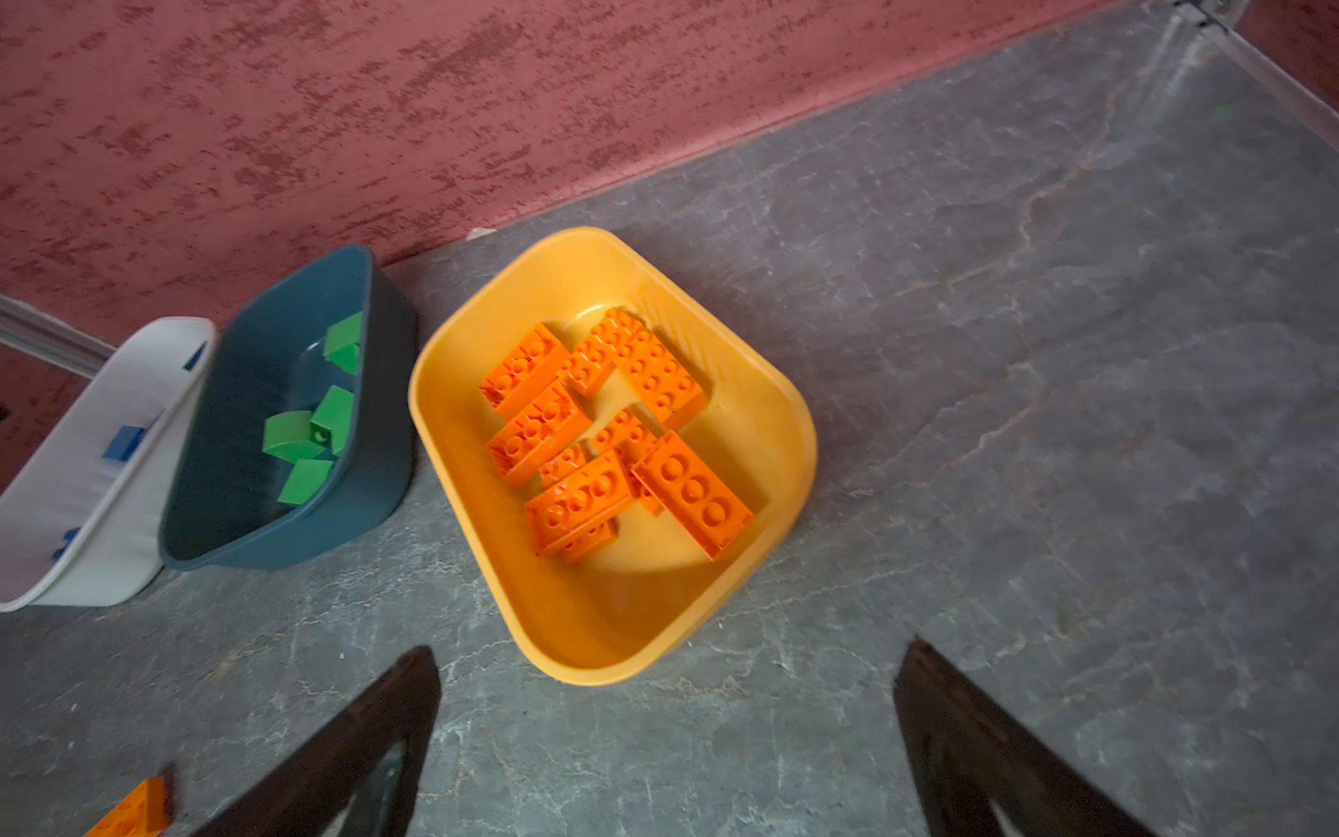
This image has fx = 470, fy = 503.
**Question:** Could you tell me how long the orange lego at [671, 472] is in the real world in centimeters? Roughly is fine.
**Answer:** approx. 6 cm

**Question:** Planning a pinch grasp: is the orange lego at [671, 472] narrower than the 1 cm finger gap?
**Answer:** no

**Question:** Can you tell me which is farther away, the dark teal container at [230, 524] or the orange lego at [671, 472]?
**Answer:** the dark teal container

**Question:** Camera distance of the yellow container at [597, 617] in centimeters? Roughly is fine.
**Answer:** approx. 26 cm

